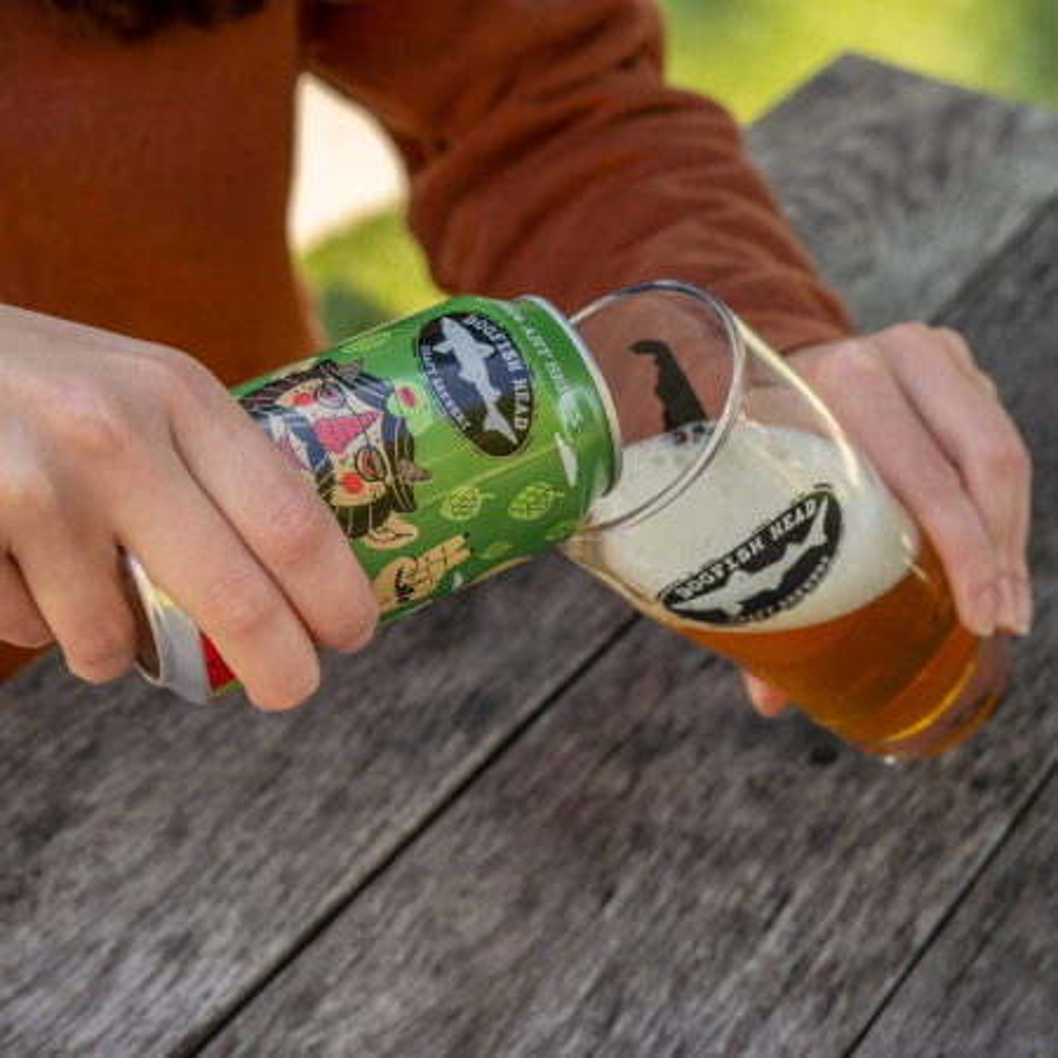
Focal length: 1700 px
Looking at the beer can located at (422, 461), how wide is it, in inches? 2.4
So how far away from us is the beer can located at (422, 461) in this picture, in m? 0.367
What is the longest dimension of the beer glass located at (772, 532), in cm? 13.6
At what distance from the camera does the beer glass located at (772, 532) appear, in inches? 15.5
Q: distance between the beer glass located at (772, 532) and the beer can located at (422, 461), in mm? 85
